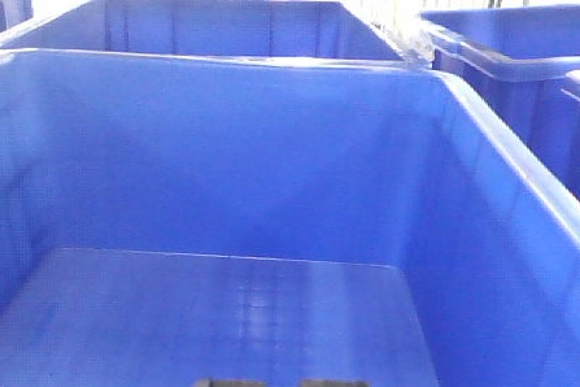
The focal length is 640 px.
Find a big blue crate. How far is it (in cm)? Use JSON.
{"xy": [148, 26], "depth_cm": 91.0}
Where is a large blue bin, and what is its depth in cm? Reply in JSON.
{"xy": [96, 233], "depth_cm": 52.3}
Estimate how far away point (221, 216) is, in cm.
51.2
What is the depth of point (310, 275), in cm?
50.4
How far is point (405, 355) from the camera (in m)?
0.42
